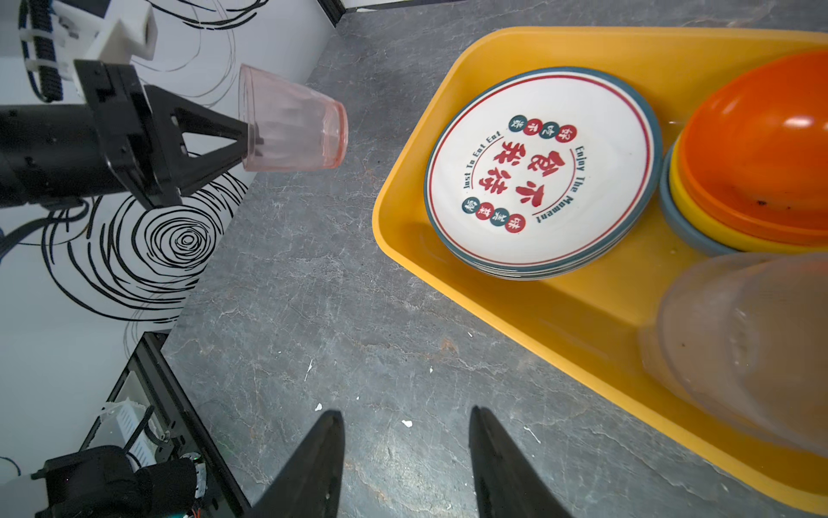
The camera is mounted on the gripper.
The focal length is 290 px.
Tell me: left or right, which way does the translucent pink cup have to move in this photo to be in line with the gripper?
Answer: right
Is the plastic bin @ (576, 317) hovering to the left of the claw?
Answer: no
On the screen, which way vertically is the translucent pink cup from the plastic bin @ (576, 317)? Up or down?
Answer: up
